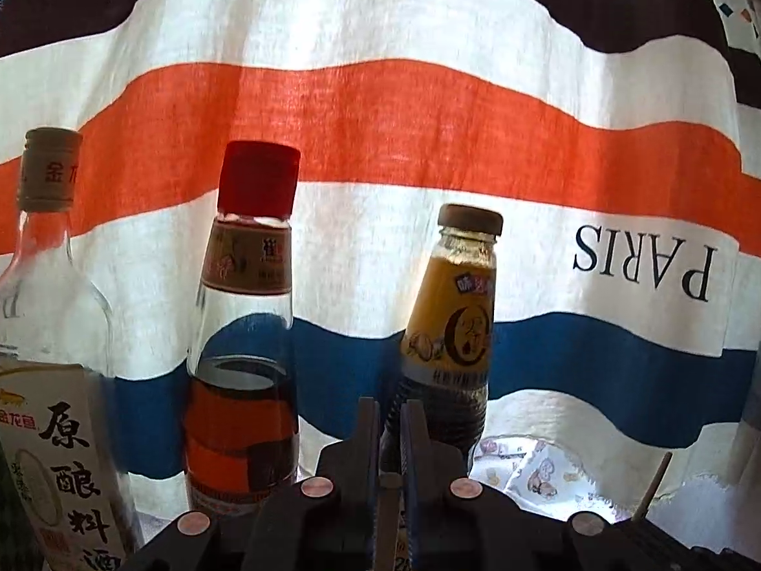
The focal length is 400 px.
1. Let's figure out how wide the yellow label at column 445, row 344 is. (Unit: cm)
~4.0 centimetres
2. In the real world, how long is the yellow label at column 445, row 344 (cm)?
~5.9 centimetres
